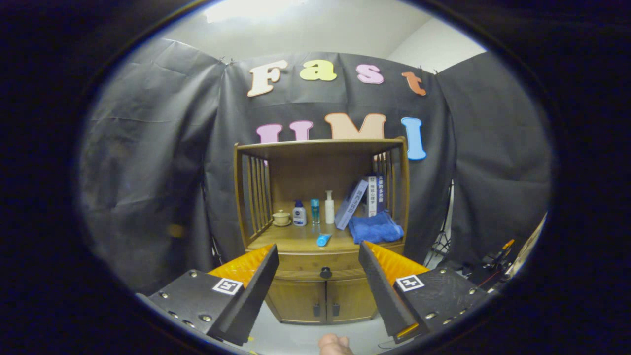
(1) Depth estimate for the point at <338, 182>, please. I need it in mm. Answer in JSON.
Solution: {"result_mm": 814}
(2) Which of these is closer to the viewer: the point at <262, 226> or the point at <431, 166>? Answer in JSON.
Solution: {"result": "point at <262, 226>"}
(3) How far is the point at <431, 166> away from the point at <308, 71> in mm? Answer in JSON.
Solution: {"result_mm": 1053}
(4) Which one is closer to the lens, the point at <308, 71> or the point at <307, 245>, in this image? Answer in JSON.
Solution: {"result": "point at <307, 245>"}
(5) Depth reading at the point at <411, 118> in mm? Answer in JSON.
Solution: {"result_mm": 834}
(6) If I'm looking through this camera, how far away is the point at <200, 142> in mm? Answer in JSON.
Solution: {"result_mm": 676}
(7) Give me the direct distance from the point at <262, 226> to the point at <338, 182>. I need it in mm. Answer in JSON.
Solution: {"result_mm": 440}
